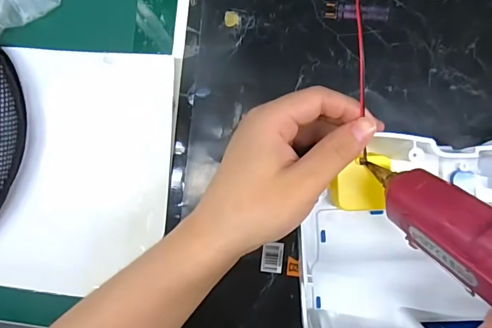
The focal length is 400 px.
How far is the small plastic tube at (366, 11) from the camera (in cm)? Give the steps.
Endpoints: (324, 10), (389, 13)
Actual span: about 5.0 cm
Span in pixels = sqrt((389 - 324)^2 + (13 - 10)^2) = 65 px
Distance from the camera = focal length * actual span / span in pixels = 400 * 5.0 / 65 = 30.8 cm
